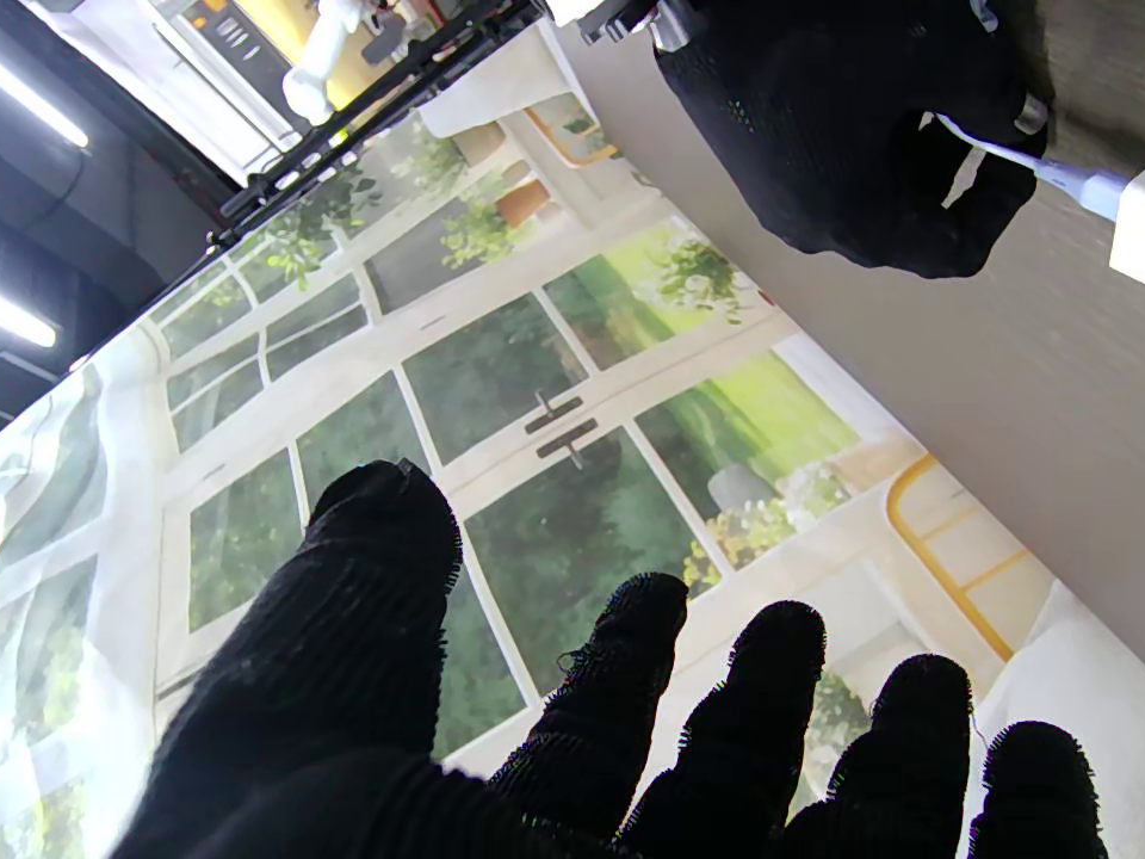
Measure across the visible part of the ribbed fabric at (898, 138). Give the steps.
Real size ≈ 12.5 cm
Opposite edges: (705, 138), (1045, 138)
Size in the image = 1045 − 705 = 340 px
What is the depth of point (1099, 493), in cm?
36.9
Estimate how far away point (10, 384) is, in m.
2.52
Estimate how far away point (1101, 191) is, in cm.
20.2
